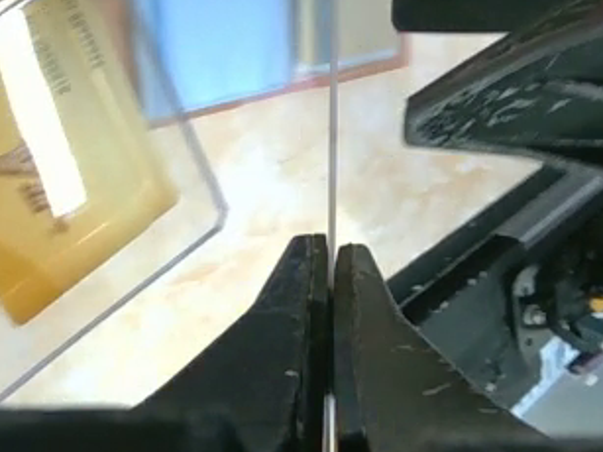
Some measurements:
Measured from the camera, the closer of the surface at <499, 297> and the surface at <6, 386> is the surface at <6, 386>.
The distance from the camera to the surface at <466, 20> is 22.6 cm.
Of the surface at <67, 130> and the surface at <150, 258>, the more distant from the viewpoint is the surface at <150, 258>.
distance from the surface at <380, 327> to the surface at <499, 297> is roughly 43.2 cm
